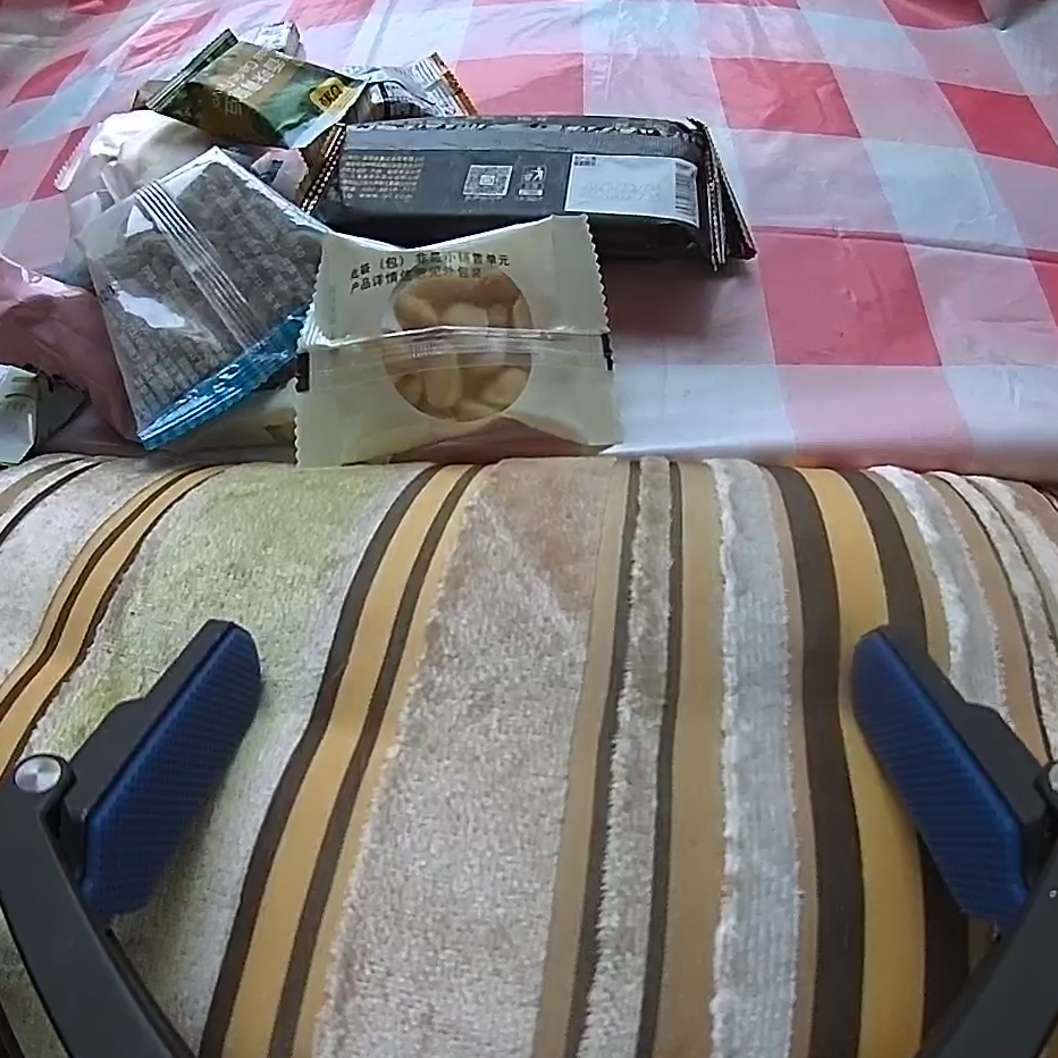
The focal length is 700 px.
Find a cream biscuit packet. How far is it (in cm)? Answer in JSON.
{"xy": [464, 349], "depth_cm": 16.8}
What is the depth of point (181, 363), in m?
0.17
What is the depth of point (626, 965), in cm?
6.9
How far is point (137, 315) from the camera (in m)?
0.16
